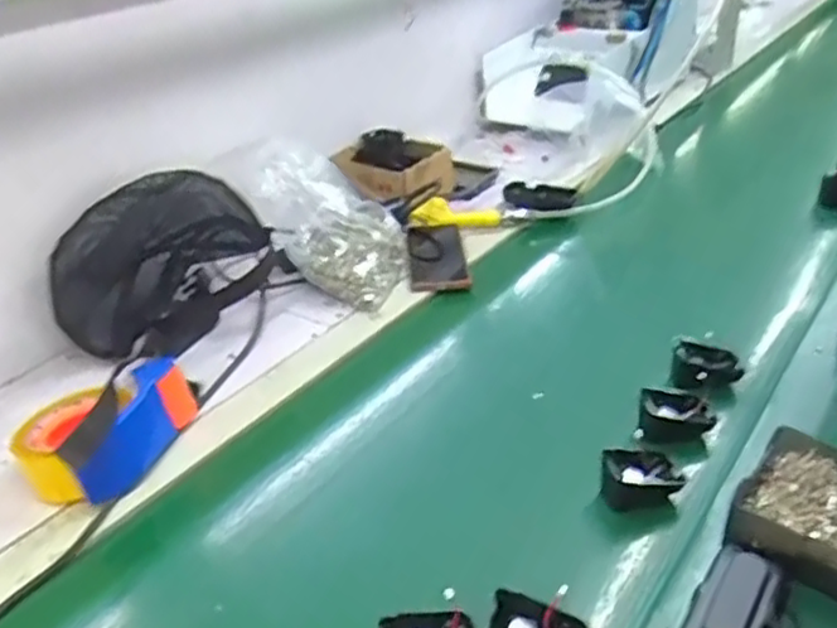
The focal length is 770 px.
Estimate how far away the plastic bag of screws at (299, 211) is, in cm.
97.3
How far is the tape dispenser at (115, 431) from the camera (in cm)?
69.6
